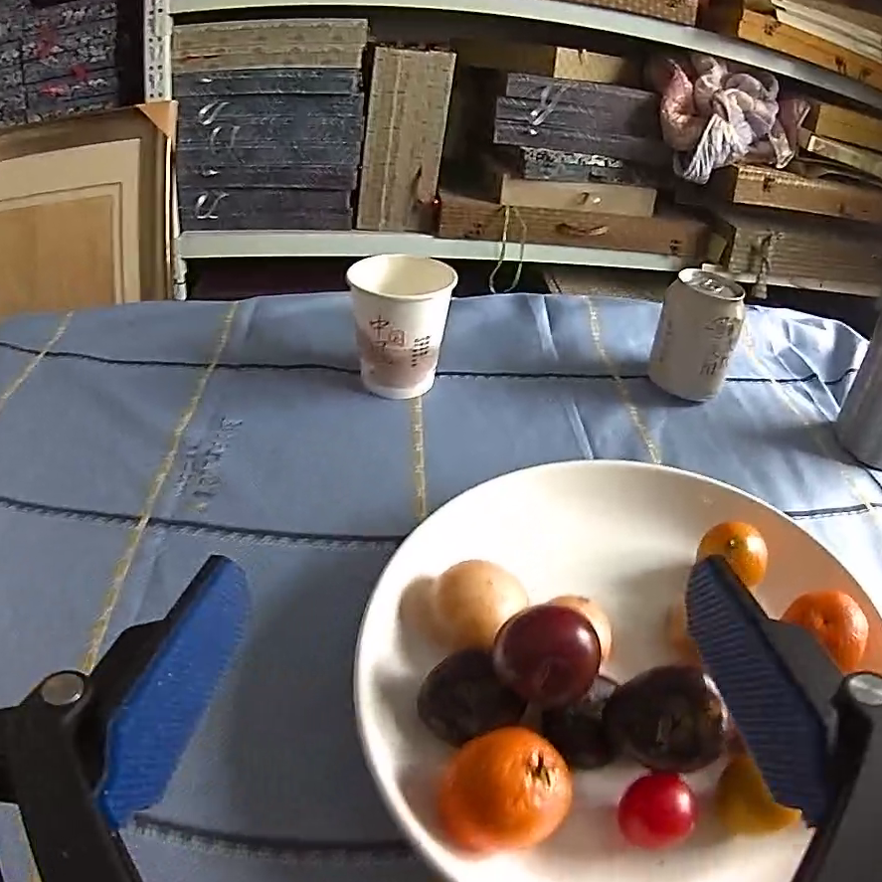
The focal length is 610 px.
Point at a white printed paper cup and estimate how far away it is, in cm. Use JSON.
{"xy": [401, 326], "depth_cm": 39.2}
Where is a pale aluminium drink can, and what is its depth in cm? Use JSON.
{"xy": [696, 336], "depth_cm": 43.0}
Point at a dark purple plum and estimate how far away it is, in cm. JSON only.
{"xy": [547, 647], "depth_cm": 20.2}
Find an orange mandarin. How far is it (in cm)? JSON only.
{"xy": [505, 789], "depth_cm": 16.9}
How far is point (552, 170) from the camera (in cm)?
120.8
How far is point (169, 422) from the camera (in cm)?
37.7
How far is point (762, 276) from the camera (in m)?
1.288
